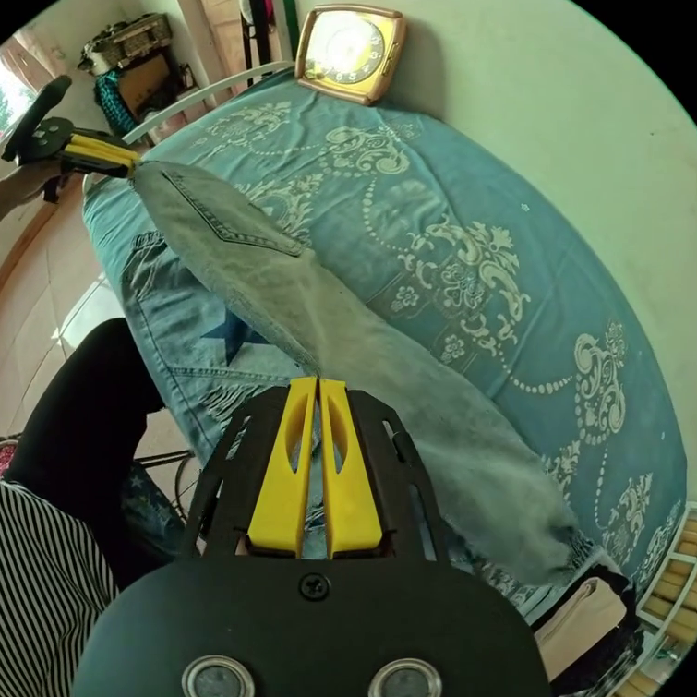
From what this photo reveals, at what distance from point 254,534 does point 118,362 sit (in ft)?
1.451

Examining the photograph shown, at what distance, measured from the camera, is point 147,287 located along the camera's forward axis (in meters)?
0.362

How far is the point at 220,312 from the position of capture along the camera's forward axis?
1.223 feet

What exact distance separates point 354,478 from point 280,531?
27mm

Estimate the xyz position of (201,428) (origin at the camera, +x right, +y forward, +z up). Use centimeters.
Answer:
(-20.6, 31.2, -10.9)

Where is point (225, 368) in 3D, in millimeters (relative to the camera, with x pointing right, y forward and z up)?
(-176, 343, -26)

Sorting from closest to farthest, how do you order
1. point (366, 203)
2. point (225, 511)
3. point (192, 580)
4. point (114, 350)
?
point (192, 580)
point (225, 511)
point (114, 350)
point (366, 203)

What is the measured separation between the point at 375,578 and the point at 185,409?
369 mm

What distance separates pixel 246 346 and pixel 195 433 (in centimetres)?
14.7

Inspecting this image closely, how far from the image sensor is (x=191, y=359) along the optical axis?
1.120ft

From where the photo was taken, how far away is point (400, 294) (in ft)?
1.321

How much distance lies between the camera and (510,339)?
1.315 feet

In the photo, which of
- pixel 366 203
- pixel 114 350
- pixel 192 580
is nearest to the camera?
pixel 192 580

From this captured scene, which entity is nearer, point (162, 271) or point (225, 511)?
point (225, 511)

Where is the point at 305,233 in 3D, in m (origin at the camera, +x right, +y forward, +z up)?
(-0.071, 0.429, 0.203)

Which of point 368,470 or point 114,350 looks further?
point 114,350

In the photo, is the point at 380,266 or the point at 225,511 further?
the point at 380,266

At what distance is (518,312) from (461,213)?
0.225m

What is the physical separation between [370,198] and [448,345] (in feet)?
1.044

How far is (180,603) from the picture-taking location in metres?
0.027

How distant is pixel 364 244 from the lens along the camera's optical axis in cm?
42.4

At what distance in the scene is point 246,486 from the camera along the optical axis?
6.2cm

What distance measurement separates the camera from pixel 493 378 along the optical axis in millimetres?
378
